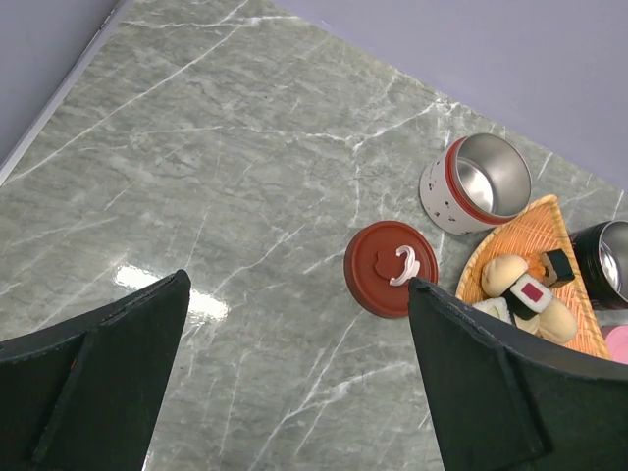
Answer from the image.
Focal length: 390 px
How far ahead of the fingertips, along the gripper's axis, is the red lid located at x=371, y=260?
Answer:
For the fingertips to be even with the red lid located at x=371, y=260, the arm must advance 7.1 inches.
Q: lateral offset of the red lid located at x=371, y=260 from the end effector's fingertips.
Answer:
With respect to the gripper tips, the lateral displacement of the red lid located at x=371, y=260 is 2.8 inches to the right.
